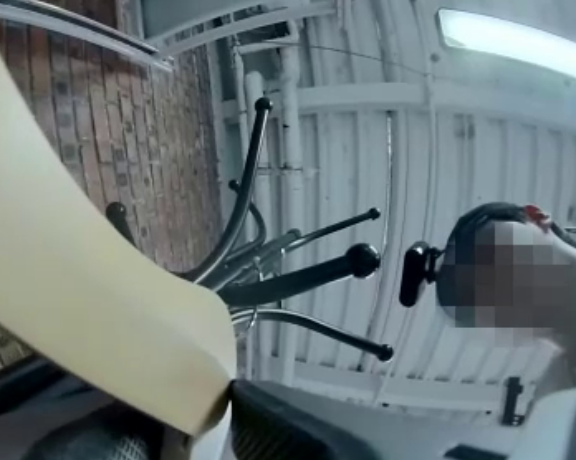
### Distance from camera: which is greater, the surface at (x=273, y=364) or the surface at (x=249, y=63)?
The surface at (x=273, y=364)

### depth of the surface at (x=300, y=219)
In m, please.
1.36 m

### Compare the depth of the surface at (x=297, y=242) and the surface at (x=336, y=358). Which is farther?
The surface at (x=336, y=358)

### Tell me which of the surface at (x=78, y=95) and the surface at (x=374, y=396) sits nearer to the lens.
The surface at (x=78, y=95)

### What's the spatial distance between the surface at (x=78, y=95) and the surface at (x=336, y=358)? In m, please.
2.28 m

### If you measured straight from the surface at (x=374, y=396) to the surface at (x=273, y=364) with a ruler, what would you get? In m, please.
0.84 m

### Give the 3D distance separating the surface at (x=249, y=63) and the surface at (x=297, y=242). In m, please.
1.36 m

